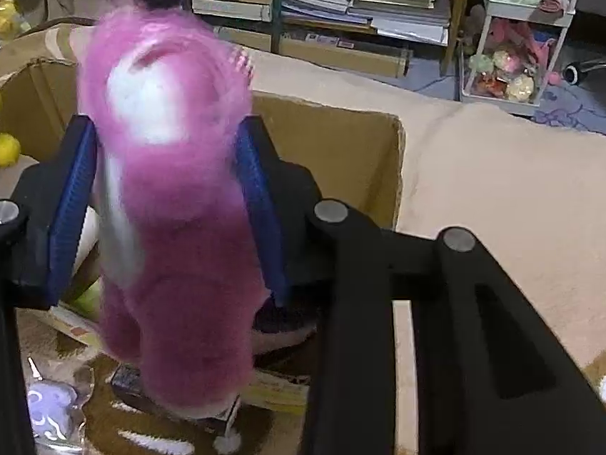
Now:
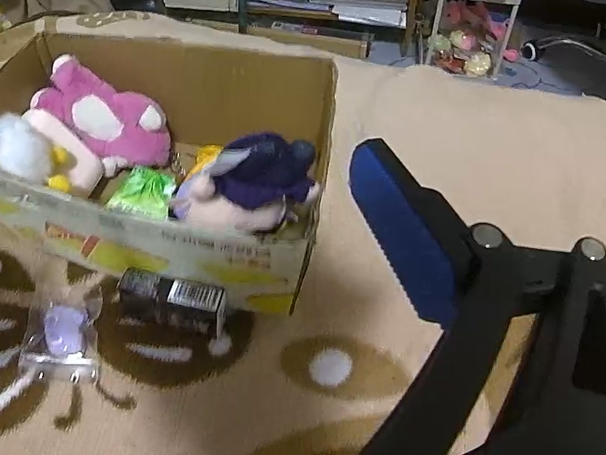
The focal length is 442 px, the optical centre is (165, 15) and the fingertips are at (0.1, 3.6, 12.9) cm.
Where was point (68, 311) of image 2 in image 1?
[54, 389]
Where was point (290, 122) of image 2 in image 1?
[336, 177]
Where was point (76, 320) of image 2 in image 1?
[63, 401]
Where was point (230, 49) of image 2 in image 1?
[280, 99]
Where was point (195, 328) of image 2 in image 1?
[200, 427]
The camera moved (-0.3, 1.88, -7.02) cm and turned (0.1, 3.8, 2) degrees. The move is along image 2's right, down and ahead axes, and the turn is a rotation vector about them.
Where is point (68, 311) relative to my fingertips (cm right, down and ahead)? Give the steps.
Match in image 1: (54, 389)
Lens distortion: too large to triangulate
Estimated depth ≈ 24.9 cm
Right of the camera ≈ -6.7 cm
Down from the camera ≈ 20.3 cm
From the fingertips = (right, down, depth) - fingertips = (-6.7, 20.3, 24.9) - (0.1, 3.6, 12.9) = (-6.8, 16.7, 12.0) cm
Between the fingers? no
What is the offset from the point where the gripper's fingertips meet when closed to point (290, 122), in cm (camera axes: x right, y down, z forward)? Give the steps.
Match in image 1: (336, 177)
Lens distortion: too large to triangulate
Estimated depth ≈ 31.9 cm
Right of the camera ≈ 9.5 cm
Down from the camera ≈ 8.1 cm
From the fingertips = (right, down, depth) - fingertips = (9.5, 8.1, 31.9) - (0.1, 3.6, 12.9) = (9.4, 4.5, 19.0) cm
Between the fingers? no
